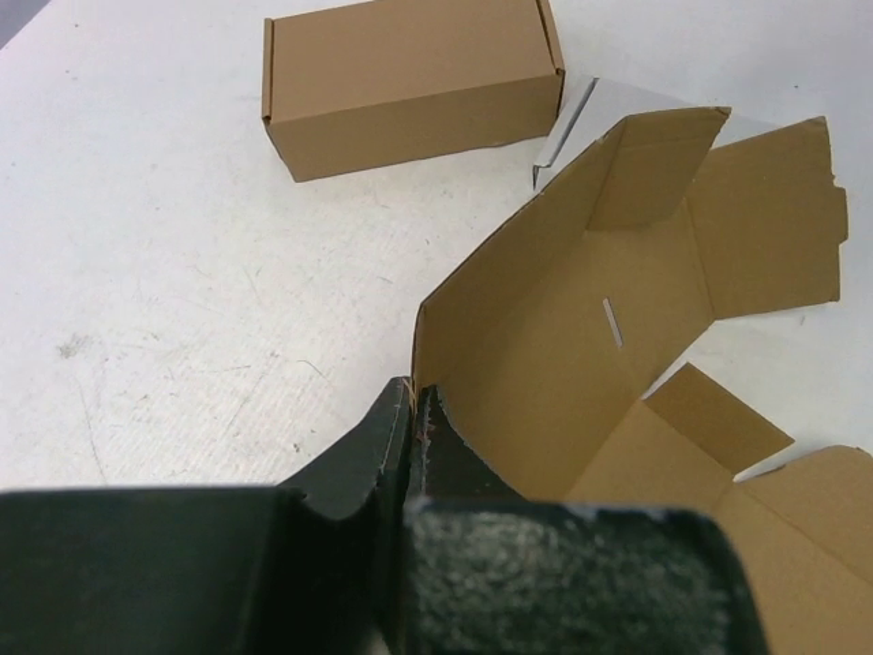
The arm's lateral step to align the jaws with the carton located at [411, 82] is 0.012 meters left.
For the fingertips to be even with the carton located at [411, 82], the arm must advance 0.234 meters.
Counting only the direction the gripper points, the paper box located at [587, 314] is ahead of the jaw tips by 0.068 meters.
The left/right displacement of the paper box located at [587, 314] relative to the tool tip is 0.068 meters right.
